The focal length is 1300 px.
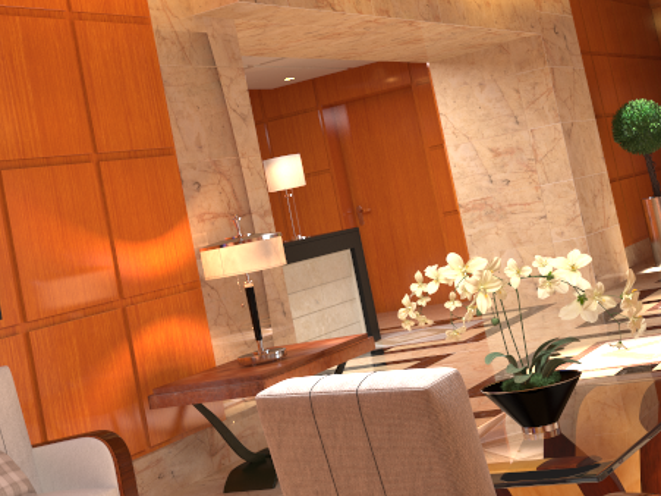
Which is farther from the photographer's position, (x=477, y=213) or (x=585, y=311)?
(x=477, y=213)

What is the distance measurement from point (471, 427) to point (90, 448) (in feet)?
11.0

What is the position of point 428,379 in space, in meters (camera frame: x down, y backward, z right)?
(0.26, -2.63, 0.19)

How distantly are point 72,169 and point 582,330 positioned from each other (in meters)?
5.33

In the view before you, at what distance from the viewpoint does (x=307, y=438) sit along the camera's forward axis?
2.88 metres

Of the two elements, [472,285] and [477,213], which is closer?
[472,285]

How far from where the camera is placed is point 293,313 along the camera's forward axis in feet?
39.2

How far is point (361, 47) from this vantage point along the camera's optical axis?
38.1ft

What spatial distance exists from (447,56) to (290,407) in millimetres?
11289

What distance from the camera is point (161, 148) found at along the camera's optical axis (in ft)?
25.1

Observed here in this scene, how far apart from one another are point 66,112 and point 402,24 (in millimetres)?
4379

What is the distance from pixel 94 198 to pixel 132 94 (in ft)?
2.55

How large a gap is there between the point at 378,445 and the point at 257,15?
6339 millimetres

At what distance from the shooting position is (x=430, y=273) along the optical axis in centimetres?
437

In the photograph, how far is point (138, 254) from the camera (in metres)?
7.26

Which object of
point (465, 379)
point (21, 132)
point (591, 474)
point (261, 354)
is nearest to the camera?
point (591, 474)

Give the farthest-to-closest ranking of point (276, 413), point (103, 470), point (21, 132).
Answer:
point (21, 132), point (103, 470), point (276, 413)

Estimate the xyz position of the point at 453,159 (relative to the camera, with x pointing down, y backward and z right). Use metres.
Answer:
(-0.96, -14.10, 1.33)

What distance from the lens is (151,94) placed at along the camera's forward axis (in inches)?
299

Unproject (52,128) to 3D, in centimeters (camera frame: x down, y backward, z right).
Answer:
(-62, -675, -146)

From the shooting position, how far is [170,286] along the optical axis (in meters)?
7.52

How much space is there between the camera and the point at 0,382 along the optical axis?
227 inches

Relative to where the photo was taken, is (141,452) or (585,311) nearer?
(585,311)
